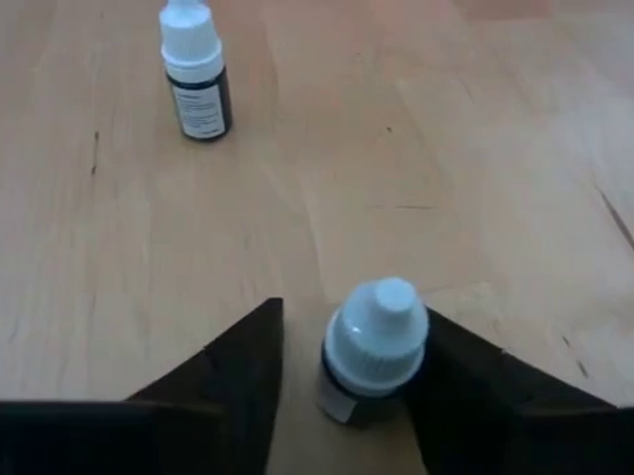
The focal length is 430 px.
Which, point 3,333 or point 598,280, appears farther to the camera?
point 598,280

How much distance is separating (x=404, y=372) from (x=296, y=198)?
70mm

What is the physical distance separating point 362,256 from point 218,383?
6.9cm

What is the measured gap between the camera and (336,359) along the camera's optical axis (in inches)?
3.10

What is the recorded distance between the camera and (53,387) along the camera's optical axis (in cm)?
9.7

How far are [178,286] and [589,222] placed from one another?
12.7cm

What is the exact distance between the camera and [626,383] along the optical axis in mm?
108

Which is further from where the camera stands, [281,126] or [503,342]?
[281,126]

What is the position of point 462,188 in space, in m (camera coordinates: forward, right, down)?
(0.141, 0.048, -0.016)

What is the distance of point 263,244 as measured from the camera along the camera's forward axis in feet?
0.404

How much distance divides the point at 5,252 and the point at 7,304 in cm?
1.7

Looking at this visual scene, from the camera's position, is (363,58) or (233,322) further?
(363,58)

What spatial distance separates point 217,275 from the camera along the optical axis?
116mm

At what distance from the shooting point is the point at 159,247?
12.0cm

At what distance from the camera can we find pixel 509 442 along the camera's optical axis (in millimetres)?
57

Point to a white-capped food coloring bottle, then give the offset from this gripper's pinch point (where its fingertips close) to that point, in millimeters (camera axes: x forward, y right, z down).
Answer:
(371, 350), offset (-37, 3, -1)

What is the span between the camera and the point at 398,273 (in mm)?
121

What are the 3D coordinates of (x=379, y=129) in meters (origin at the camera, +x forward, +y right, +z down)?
(0.154, 0.022, -0.038)
